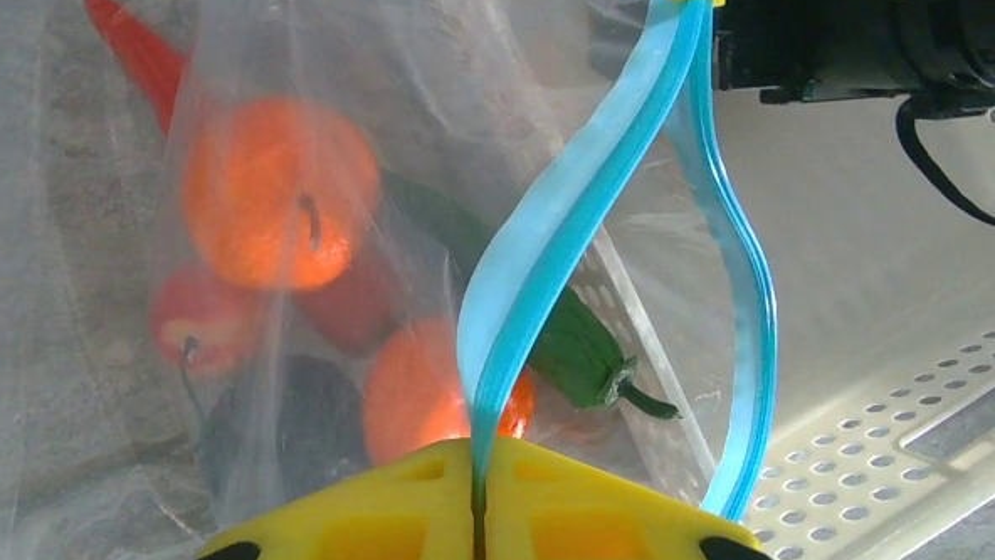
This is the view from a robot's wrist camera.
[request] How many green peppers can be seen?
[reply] There is one green pepper.
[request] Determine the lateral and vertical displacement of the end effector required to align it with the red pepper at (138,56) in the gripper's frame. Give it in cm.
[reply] Shift it 13.9 cm to the left and 1.8 cm up.
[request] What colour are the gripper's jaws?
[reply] The gripper's jaws are yellow.
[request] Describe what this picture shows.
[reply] A yellow gripper is at the edge of a clear zip bag holding colourful fruit and vegetables, with a pale perforated basket beside it.
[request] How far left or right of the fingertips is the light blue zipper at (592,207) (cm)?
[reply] 1.4 cm to the right or so.
